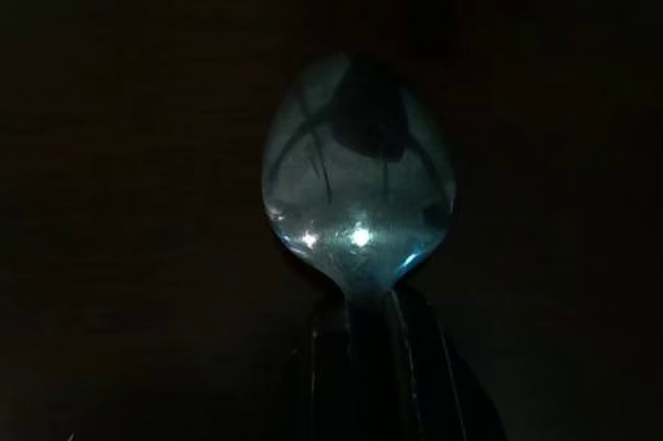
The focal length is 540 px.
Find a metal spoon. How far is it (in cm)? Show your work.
Location: (358, 170)
Opposite edges: (285, 99), (425, 257)
Size in pixels = √((425 − 285)² + (257 − 99)²) = 211 px
Actual size ≈ 4.0 cm
Depth = focal length × actual size / size in pixels = 540 × 4.0 / 211 = 10.2 cm
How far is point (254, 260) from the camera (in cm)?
10.1
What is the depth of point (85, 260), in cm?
9.9
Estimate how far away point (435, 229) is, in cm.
9.8
